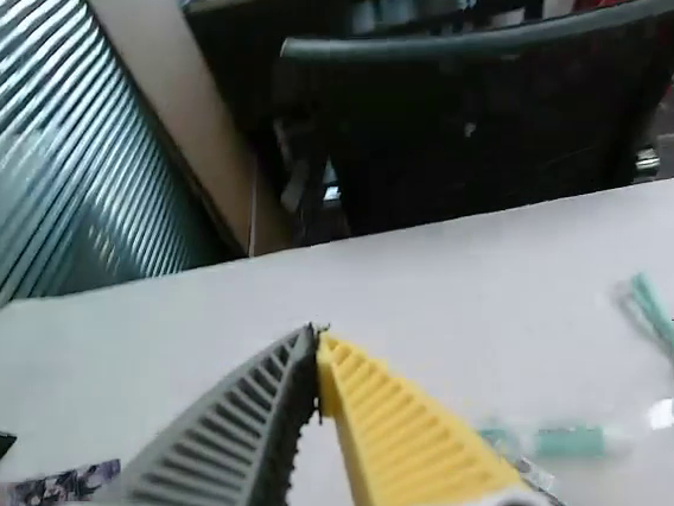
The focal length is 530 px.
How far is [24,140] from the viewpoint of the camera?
81.4 centimetres

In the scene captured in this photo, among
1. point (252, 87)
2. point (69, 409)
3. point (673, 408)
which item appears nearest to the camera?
point (673, 408)

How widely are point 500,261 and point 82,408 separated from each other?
0.44 m

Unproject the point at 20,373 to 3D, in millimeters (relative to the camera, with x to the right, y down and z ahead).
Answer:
(-334, 127, 577)

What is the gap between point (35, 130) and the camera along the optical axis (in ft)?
2.75

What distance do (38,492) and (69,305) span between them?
0.806 ft

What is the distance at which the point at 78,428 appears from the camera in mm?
511

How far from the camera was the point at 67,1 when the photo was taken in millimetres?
927

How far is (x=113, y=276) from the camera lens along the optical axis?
38.80 inches

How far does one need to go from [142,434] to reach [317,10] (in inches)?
51.42

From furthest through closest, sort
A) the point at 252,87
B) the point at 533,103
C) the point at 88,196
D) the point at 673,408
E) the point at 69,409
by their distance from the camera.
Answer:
the point at 252,87, the point at 88,196, the point at 533,103, the point at 69,409, the point at 673,408

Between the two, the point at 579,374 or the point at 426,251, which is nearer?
the point at 579,374

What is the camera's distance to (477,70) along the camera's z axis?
573 mm

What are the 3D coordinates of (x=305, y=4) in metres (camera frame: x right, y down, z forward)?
(-0.086, -0.683, 1.472)

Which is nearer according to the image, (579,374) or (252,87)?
(579,374)

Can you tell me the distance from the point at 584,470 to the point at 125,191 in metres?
0.93

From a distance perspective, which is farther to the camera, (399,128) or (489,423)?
(399,128)

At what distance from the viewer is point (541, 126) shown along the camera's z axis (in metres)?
0.68

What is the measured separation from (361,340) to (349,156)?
0.30m

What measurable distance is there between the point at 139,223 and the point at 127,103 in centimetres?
23.7

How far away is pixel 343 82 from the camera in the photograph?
1.922 feet

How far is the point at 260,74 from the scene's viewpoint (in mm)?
1602

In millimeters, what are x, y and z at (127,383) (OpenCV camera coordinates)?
(-207, 128, 538)
